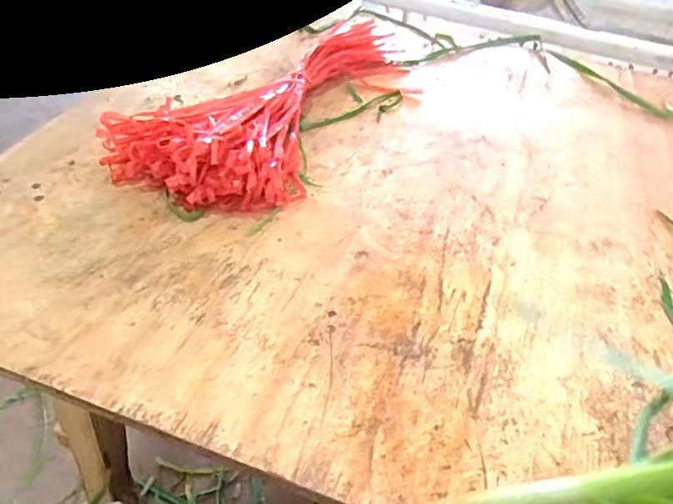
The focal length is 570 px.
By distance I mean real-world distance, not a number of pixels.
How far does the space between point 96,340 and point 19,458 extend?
1.959ft

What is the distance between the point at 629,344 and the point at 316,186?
0.26m

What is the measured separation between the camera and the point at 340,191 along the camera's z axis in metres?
0.46

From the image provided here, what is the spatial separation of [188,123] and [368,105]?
0.20 metres

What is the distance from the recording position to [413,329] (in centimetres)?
36.6

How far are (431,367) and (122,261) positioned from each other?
21.9 centimetres

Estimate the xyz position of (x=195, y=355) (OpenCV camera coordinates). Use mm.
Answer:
(-84, 62, 341)

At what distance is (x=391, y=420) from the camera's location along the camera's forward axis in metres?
0.32

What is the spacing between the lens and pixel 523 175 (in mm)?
502

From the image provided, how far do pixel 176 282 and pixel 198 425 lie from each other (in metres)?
0.11

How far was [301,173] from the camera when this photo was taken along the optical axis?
18.70 inches

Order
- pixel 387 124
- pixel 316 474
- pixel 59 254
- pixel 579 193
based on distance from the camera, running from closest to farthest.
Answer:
pixel 316 474, pixel 59 254, pixel 579 193, pixel 387 124

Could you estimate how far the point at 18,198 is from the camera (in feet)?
1.41

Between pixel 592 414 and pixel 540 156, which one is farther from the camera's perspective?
pixel 540 156

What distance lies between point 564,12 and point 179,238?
3.040 ft

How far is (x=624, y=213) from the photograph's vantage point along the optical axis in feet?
1.55

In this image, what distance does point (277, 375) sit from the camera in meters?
0.33

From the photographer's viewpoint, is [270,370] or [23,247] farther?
[23,247]

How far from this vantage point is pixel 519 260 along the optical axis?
420 millimetres

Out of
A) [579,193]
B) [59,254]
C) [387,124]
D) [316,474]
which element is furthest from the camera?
[387,124]

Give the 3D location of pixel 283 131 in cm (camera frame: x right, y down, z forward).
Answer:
(-4.5, -10.3, 48.8)

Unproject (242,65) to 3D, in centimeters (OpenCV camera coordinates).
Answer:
(-10.1, -20.1, 61.5)

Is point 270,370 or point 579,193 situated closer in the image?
point 270,370
